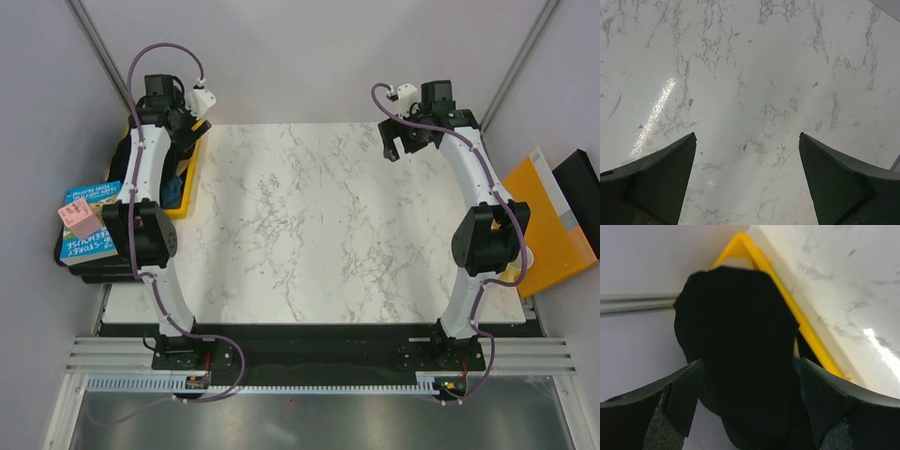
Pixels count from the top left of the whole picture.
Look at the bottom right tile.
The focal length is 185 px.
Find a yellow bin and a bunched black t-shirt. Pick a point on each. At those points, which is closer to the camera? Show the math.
Yellow bin: pixel (787, 295), depth: about 29.5 cm
Bunched black t-shirt: pixel (736, 328), depth: about 26.0 cm
Comparison: 26.0 < 29.5
Answer: bunched black t-shirt
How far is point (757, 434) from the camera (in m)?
0.247
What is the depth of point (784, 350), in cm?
24.6
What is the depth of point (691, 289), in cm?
29.7
